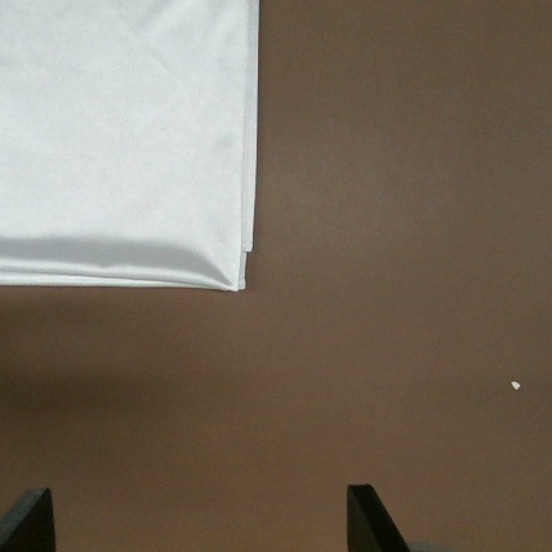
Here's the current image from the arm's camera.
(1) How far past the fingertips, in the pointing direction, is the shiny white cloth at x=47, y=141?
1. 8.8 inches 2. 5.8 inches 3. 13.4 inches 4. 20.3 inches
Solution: 3.
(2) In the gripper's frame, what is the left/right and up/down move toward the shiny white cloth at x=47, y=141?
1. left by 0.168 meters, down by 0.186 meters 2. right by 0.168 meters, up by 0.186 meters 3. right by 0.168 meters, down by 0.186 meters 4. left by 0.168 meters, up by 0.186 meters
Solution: 4.
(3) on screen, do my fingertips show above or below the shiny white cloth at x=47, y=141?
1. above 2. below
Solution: 2.
